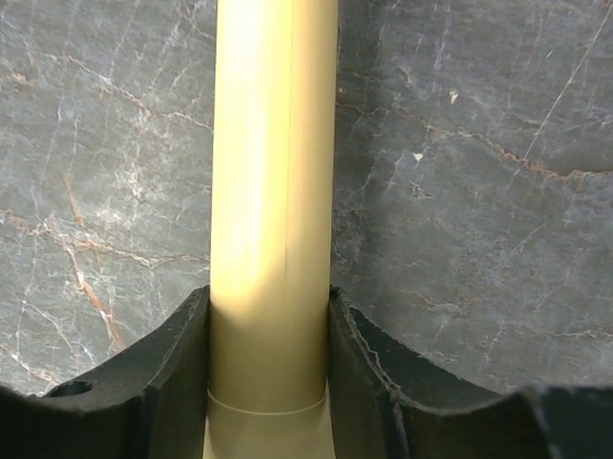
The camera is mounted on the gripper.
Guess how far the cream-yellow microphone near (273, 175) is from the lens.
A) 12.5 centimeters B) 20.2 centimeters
A

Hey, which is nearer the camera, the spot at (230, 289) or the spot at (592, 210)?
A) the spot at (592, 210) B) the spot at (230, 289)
B

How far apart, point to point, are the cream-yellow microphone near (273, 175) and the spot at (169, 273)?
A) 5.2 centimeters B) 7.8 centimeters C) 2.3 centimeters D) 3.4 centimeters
B

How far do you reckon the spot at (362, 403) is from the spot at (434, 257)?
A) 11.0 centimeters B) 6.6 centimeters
A

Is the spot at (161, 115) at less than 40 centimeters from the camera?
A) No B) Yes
B

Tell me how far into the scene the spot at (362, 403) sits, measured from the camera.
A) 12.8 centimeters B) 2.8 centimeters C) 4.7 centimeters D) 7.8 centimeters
D

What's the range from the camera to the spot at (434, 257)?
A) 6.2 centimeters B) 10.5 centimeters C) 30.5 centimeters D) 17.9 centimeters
D

